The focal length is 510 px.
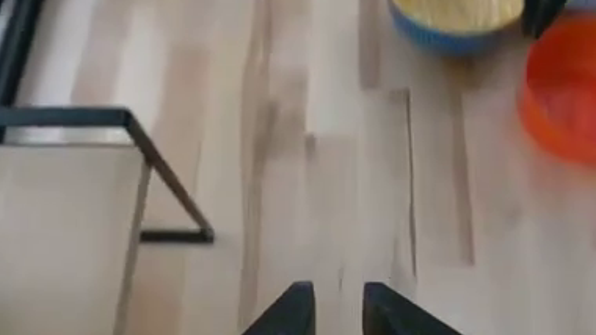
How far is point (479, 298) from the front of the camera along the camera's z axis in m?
0.36

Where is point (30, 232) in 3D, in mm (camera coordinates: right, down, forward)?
(-135, 33, 252)

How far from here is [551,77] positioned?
0.44 meters

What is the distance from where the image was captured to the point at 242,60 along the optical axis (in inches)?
18.89

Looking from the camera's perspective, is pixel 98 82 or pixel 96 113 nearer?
pixel 96 113

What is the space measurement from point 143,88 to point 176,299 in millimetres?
202

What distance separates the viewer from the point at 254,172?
0.42 m

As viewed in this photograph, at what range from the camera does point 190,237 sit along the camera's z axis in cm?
40.1

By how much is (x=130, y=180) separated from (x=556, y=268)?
1.001 feet

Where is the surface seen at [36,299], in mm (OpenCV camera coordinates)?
(-126, 64, 237)

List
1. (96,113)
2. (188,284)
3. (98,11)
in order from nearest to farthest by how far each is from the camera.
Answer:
(96,113) < (188,284) < (98,11)

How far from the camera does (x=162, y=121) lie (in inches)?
17.91

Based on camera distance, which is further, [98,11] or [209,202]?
[98,11]

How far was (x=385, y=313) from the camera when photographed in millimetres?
86

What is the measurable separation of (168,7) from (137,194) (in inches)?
12.35

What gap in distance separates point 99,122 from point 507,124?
12.82 inches

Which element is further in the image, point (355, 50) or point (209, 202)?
point (355, 50)

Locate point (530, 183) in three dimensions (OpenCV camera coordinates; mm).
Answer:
(184, 13, 402)

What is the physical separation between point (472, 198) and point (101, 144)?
0.28m

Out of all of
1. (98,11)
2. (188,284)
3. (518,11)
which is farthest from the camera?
(98,11)

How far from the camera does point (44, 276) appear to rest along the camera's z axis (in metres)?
0.24

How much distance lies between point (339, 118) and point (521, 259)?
18.4 centimetres

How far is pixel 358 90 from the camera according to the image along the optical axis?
454mm
